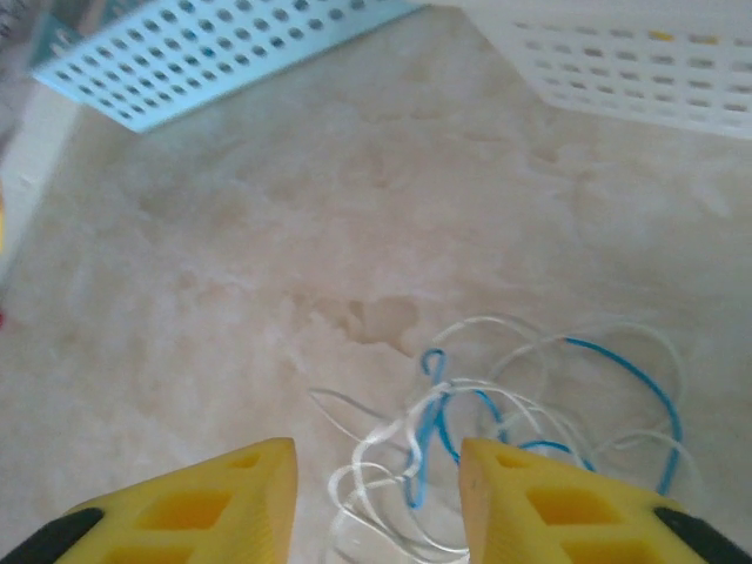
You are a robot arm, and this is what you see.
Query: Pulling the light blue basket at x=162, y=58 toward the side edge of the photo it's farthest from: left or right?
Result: Right
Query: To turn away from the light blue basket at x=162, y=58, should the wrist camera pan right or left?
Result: Right
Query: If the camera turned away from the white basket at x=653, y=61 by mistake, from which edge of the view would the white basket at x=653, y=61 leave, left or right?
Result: Right
